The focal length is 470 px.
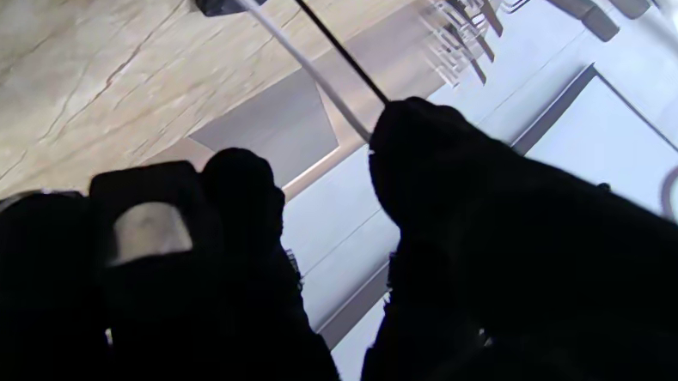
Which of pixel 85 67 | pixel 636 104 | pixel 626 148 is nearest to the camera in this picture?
pixel 85 67

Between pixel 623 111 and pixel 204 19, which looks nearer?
pixel 204 19

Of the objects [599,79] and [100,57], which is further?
[599,79]

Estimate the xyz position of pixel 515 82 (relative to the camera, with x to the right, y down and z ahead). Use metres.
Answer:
(0.331, -0.209, 0.936)

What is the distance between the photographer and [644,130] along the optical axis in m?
1.073

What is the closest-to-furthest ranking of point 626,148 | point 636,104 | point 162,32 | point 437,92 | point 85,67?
point 85,67, point 162,32, point 437,92, point 626,148, point 636,104

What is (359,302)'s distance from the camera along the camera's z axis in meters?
0.631

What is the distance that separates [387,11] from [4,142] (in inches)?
20.81

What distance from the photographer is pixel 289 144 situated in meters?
0.635

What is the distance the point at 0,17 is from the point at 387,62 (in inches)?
25.79

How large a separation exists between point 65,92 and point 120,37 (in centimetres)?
4.9

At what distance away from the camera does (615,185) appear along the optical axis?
970mm

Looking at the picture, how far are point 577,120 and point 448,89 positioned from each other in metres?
0.318

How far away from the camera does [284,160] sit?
2.059ft

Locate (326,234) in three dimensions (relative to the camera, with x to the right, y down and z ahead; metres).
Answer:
(-0.020, 0.058, 0.638)

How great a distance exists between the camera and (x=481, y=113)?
847mm

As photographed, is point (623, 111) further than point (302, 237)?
Yes

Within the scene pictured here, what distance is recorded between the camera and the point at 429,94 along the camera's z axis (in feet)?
2.617

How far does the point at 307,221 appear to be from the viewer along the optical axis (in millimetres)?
630

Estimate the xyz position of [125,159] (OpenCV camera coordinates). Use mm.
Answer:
(-210, -30, 436)

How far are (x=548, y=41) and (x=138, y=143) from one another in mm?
934

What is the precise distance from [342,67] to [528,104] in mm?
409

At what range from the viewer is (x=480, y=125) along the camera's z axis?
82.9 cm
